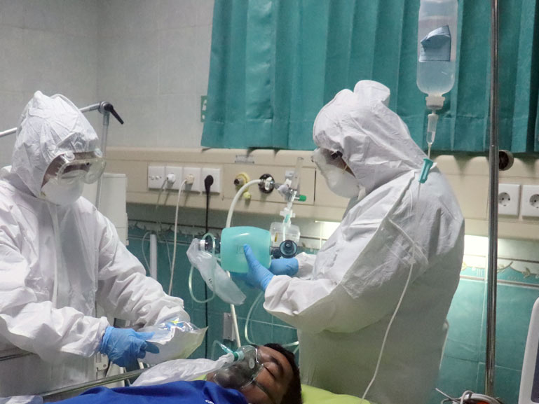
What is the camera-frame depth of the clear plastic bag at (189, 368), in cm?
217.0
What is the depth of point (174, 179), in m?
3.525
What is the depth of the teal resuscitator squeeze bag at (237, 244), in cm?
266.8
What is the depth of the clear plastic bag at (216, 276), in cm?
273.8
